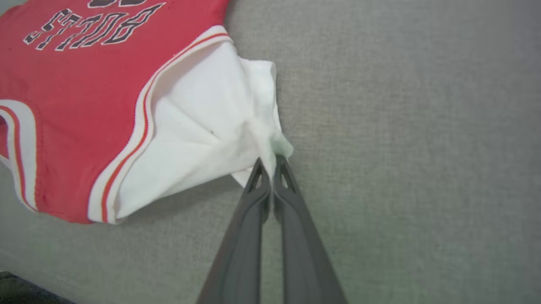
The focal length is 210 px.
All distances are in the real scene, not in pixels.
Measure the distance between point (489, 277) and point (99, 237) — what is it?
0.727 feet

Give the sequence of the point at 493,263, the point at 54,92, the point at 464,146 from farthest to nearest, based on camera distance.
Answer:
1. the point at 54,92
2. the point at 464,146
3. the point at 493,263

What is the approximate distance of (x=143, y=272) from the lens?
0.117 m

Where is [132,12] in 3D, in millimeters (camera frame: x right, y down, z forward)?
(-133, -133, 197)

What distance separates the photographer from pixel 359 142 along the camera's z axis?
0.419 feet

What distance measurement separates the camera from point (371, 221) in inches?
4.42

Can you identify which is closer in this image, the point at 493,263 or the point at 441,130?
the point at 493,263

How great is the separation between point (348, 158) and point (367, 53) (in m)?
0.087

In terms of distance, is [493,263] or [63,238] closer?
[493,263]

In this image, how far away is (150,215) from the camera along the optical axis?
0.127m

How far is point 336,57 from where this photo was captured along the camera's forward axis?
154 mm

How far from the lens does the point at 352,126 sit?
132 mm

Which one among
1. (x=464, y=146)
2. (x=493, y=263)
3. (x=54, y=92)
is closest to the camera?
(x=493, y=263)

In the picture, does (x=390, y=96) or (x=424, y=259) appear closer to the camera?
(x=424, y=259)

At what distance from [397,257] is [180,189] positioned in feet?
0.414

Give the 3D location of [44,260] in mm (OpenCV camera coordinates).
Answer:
(-147, 75, 125)

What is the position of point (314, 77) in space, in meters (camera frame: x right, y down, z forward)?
(0.033, -0.051, 0.149)

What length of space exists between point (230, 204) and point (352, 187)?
0.240 ft

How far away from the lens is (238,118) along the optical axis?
0.421 ft

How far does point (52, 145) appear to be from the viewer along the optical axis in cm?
14.1

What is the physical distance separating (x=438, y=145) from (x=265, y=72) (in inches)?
4.66

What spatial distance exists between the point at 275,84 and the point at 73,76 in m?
0.168

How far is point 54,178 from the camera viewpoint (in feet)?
0.436
